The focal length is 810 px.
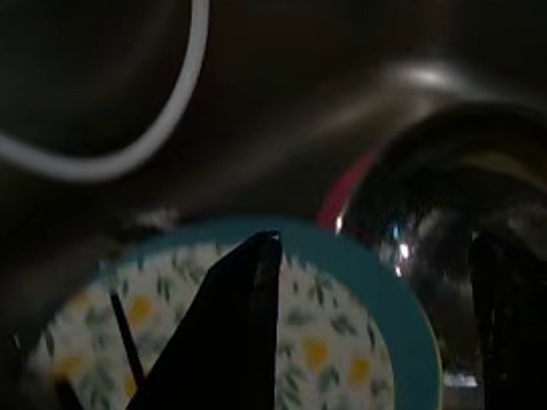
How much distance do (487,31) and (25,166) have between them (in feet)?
1.287

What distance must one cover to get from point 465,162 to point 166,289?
18.5 cm

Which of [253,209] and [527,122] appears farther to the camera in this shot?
[253,209]

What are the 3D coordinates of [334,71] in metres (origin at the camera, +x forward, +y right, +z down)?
(0.630, 0.047, -0.104)

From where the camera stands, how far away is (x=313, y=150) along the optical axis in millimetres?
607

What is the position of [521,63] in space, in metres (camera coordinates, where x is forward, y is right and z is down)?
(0.638, 0.199, -0.114)

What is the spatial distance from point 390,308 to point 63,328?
0.587ft

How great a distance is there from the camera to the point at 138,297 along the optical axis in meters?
0.466

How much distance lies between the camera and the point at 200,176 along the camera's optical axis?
0.560 meters

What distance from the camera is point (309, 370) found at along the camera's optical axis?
16.27 inches

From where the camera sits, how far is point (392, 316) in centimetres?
43.1

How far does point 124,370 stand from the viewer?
0.432 metres

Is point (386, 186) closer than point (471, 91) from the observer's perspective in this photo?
Yes

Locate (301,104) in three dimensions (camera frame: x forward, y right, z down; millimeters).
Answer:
(615, 21, -77)

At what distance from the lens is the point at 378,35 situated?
2.108 feet

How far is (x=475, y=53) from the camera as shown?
0.654m

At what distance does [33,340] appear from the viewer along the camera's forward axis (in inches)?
18.02

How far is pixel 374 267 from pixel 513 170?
0.094 meters

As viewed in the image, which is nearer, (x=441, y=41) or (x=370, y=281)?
(x=370, y=281)

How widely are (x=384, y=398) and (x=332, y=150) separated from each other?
25.8 cm

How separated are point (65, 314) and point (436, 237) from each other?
21.3 cm
